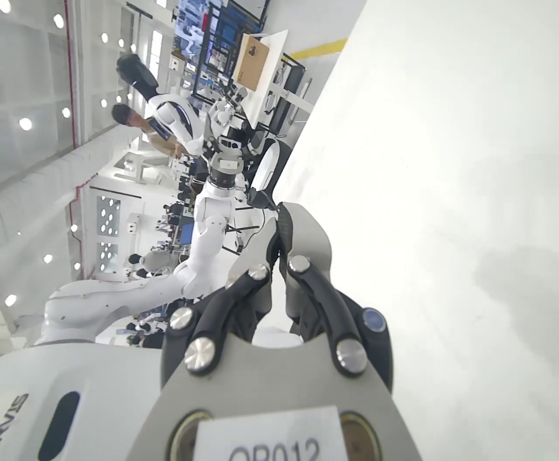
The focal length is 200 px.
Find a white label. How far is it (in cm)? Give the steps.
Pixel: (309, 434)
Endpoints: (197, 433), (342, 433)
Size in pixels = 342 - 197 = 145 px
Actual size: about 3.2 cm
Distance = focal length * actual size / size in pixels = 200 * 3.2 / 145 = 4.4 cm
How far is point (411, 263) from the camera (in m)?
0.26
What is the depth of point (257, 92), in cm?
145.3
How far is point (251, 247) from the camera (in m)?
0.10
